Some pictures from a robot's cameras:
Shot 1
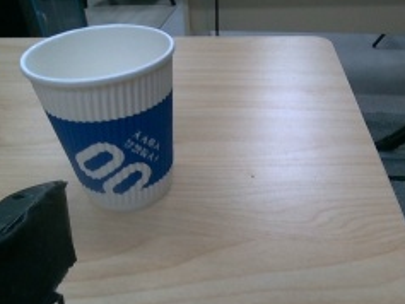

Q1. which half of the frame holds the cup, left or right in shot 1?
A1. left

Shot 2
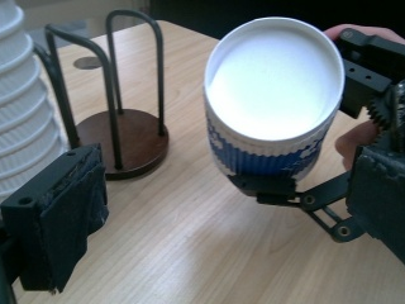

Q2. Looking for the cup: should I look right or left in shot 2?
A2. right

